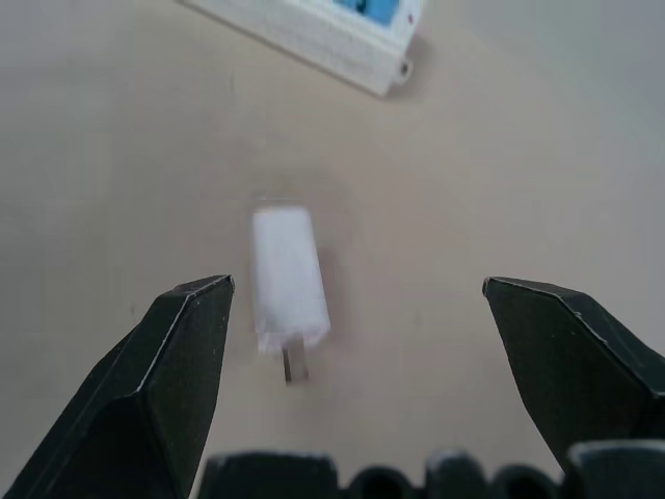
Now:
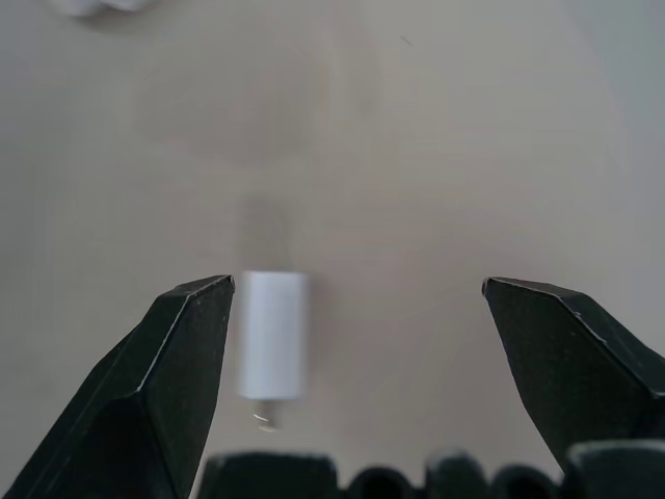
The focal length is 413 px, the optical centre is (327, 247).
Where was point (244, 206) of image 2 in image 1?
[225, 183]
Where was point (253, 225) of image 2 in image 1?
[236, 198]
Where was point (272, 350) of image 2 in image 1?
[276, 296]
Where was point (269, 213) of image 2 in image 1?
[251, 187]
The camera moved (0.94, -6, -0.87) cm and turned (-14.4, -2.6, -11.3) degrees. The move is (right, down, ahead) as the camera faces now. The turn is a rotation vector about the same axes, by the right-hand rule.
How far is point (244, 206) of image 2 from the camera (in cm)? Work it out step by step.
Match in image 1: (225, 183)
Lens distortion: small
Without the rotation = (225, 183) rotated by (14.4, 2.6, 11.3) degrees = (263, 53)
Shift in y = 53 - 206 = -153 px
Pixels from centre = 53 - 247 = -194 px
Depth = (focal length × move down - pixels from centre × move ahead) / shift = (413 × (-6) - (-194) × (-0.87)) / (-153) = (-2478 - 168.78) / (-153) = -2646.78 / (-153) = 17.3 cm
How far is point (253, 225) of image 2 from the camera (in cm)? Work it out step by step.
Match in image 1: (236, 198)
Lens distortion: small
Without the rotation = (236, 198) rotated by (14.4, 2.6, 11.3) degrees = (272, 72)
Shift in y = 72 - 225 = -153 px
Pixels from centre = 72 - 247 = -175 px
Depth = (focal length × move down - pixels from centre × move ahead) / shift = (413 × (-6) - (-175) × (-0.87)) / (-153) = (-2478 - 152.25) / (-153) = -2630.25 / (-153) = 17.2 cm
